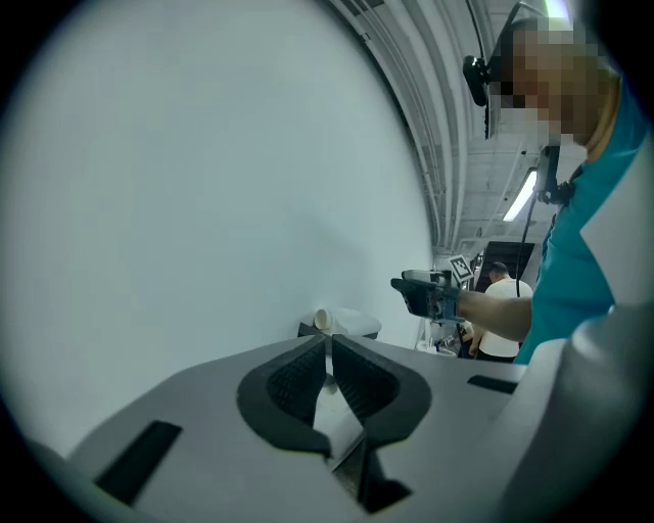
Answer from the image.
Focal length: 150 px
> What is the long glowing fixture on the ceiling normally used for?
Lighting the room
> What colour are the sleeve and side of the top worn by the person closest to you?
Teal blue
> How far into the scene is the roll at (345, 323), counting from the camera in centimetres? No need to be exact. Don't use digits.
Twenty-four centimetres.
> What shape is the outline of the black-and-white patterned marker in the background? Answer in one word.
Square
> Determine the distance from the roll at (345, 323) to pixel (421, 239). (Unit: centimetres) No need to be exact. Don't use digits.
One hundred sixty-five centimetres.
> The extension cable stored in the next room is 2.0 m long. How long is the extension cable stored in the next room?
The extension cable is 2.0 m long.
> Which of pixel (319, 242) and pixel (421, 239) is at the front, depth-wise?
Pixel (319, 242).
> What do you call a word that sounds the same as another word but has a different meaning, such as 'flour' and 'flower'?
A word like that is called a homophone.
